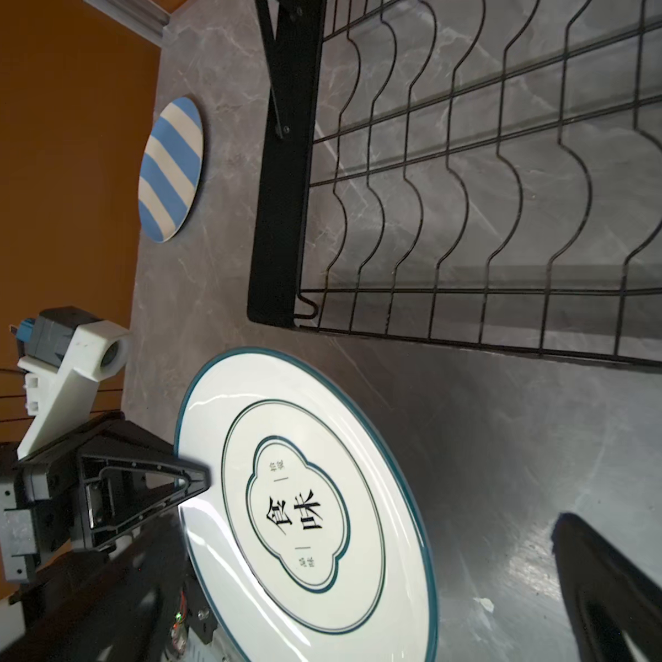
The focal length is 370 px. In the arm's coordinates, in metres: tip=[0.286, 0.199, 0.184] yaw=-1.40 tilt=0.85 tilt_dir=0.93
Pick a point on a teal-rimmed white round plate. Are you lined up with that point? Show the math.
Teal-rimmed white round plate: at (305, 534)
Going straight down, the gripper lands at: (544, 438)
Error right in the picture ~ -0.109 m
Error up in the picture ~ -0.050 m
Picture right, in the arm's axes = (cos(yaw), sin(yaw)) = (cos(-1.40), sin(-1.40)) = (0.170, -0.985)
Picture up, in the arm's axes = (-sin(yaw), cos(yaw)) = (0.985, 0.170)
Move = error right * picture right + error up * picture up = -0.109 * (0.170, -0.985) + (-0.050) * (0.985, 0.170) = (-0.068, 0.099) m
Goal = tip + move = (0.286, 0.199) + (-0.068, 0.099) = (0.218, 0.298) m
Distance to move = sqrt((-0.068)**2 + 0.099**2) = 0.120 m
Lined up (within 0.02 m)? 0.120 >= 0.02, so no
